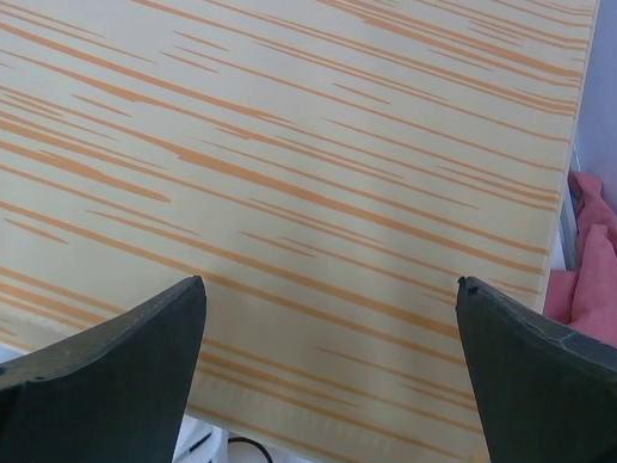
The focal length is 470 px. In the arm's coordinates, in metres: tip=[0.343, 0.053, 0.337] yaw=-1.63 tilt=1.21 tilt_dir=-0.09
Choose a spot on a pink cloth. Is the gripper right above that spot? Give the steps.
Pink cloth: pixel (615, 300)
Spot straight below the gripper: (325, 293)
Gap right in the image ≈ 0.309 m
Gap up in the image ≈ 0.046 m
Image right, in the arm's axes = (cos(yaw), sin(yaw)) = (cos(-1.63), sin(-1.63)) = (-0.059, -0.998)
Image up, in the arm's axes = (-sin(yaw), cos(yaw)) = (0.998, -0.059)
Move = gap right * image right + gap up * image up = 0.309 * (-0.059, -0.998) + 0.046 * (0.998, -0.059) = (0.028, -0.311) m
Goal = tip + move = (0.343, 0.053) + (0.028, -0.311) = (0.371, -0.258) m
Length of the move = sqrt(0.028^2 + (-0.311)^2) = 0.312 m
Lined up (within 0.02 m)? 0.312 >= 0.02, so no
